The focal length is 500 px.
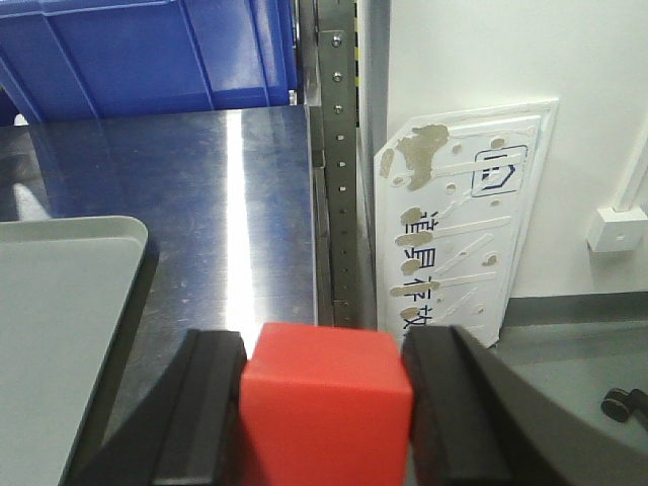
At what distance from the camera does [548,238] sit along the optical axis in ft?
3.381

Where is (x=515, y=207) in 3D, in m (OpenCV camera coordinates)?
(0.362, -0.034, 0.946)

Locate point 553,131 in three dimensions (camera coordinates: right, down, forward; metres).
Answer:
(0.394, -0.161, 0.864)

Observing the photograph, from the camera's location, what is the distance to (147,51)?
53.7 centimetres

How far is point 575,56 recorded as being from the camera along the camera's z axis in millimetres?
778

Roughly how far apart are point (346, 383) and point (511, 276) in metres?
1.044

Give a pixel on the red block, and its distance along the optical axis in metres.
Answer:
(325,386), 0.096 metres

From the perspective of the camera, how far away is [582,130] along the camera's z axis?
86.6 cm

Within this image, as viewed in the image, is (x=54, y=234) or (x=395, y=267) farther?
(x=395, y=267)

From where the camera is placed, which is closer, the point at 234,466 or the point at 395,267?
the point at 234,466

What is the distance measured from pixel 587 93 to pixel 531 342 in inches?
24.75

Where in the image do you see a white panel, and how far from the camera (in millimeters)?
(461, 223), 949 millimeters

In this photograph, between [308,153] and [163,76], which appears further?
[163,76]

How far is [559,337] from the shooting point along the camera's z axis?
120.8 centimetres

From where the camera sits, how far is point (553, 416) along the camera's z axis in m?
0.078

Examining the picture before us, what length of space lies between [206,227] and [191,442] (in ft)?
1.156

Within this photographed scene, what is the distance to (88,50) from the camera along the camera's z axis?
532mm

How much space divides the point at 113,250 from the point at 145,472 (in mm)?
356

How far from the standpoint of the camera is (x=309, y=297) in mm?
357
